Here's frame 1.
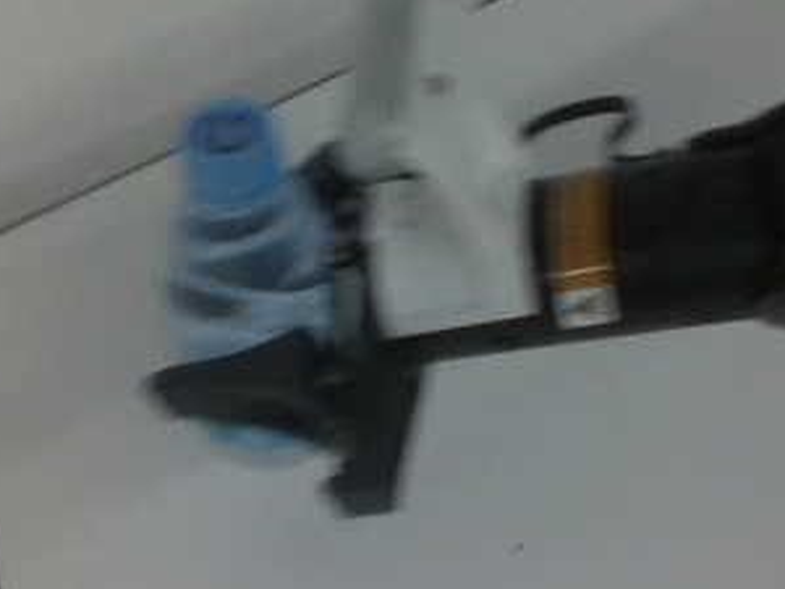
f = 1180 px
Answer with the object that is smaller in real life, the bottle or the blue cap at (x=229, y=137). the blue cap
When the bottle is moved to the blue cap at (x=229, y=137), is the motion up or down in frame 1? up
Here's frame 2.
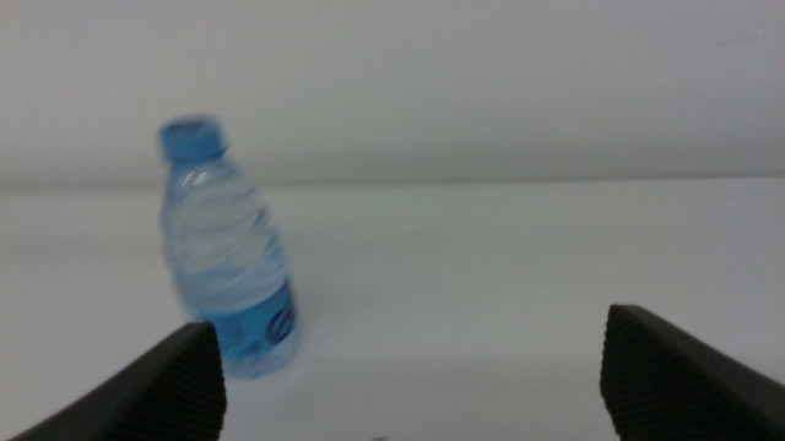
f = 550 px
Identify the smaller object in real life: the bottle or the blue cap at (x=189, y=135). the blue cap
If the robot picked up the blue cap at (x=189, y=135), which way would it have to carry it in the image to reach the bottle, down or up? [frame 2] down
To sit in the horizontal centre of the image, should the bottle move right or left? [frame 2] right
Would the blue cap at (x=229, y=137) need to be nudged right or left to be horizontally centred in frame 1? right
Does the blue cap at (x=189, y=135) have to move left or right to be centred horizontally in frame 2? right
